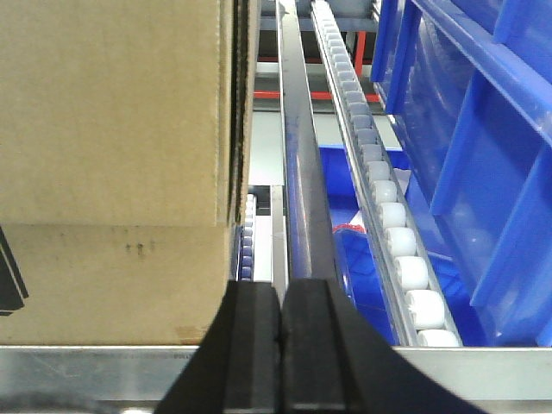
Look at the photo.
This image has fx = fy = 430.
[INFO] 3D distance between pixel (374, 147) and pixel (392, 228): 12.8 centimetres
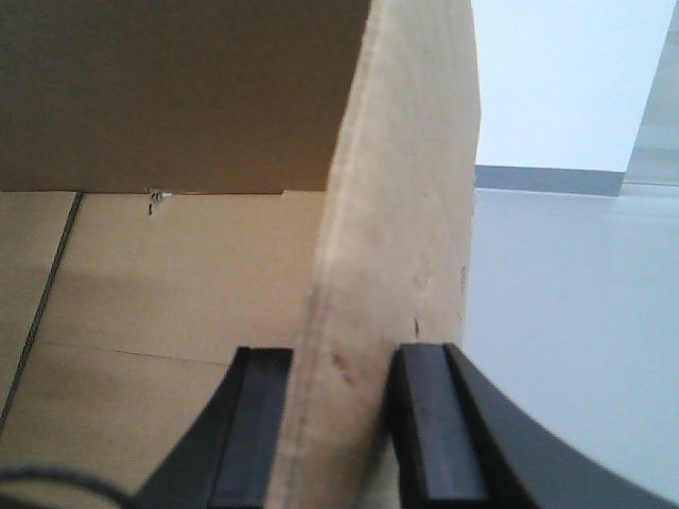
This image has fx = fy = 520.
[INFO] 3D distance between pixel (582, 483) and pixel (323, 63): 19.3 centimetres
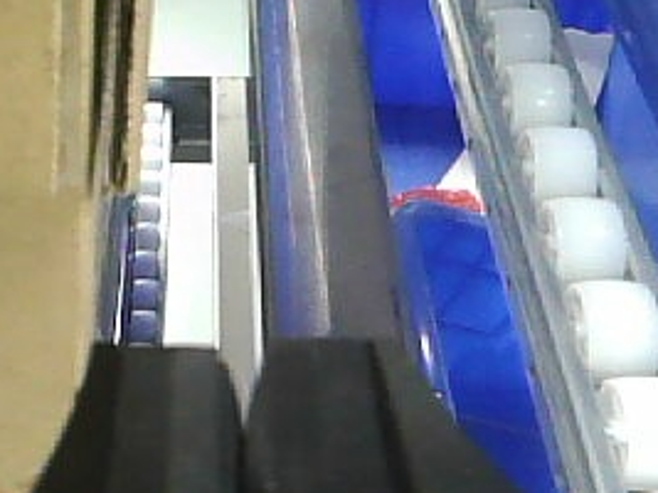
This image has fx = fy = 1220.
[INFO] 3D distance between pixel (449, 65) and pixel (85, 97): 32.7 centimetres
